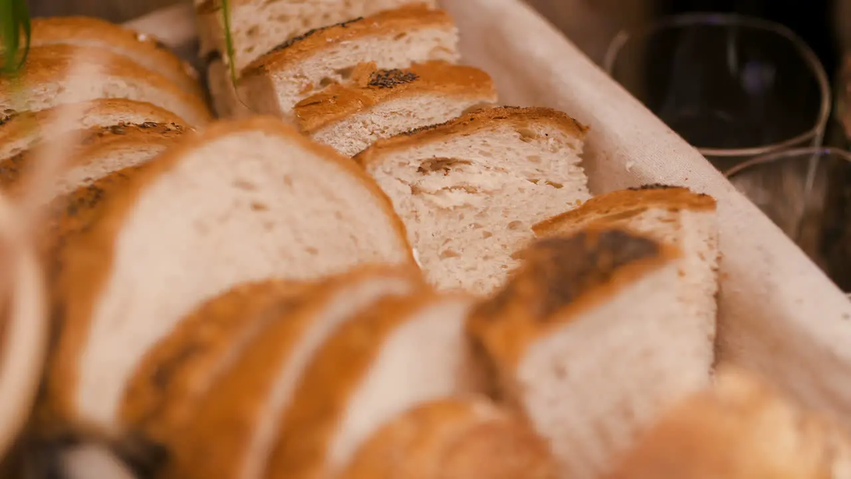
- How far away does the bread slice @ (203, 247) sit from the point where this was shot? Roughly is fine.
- 0.30 metres
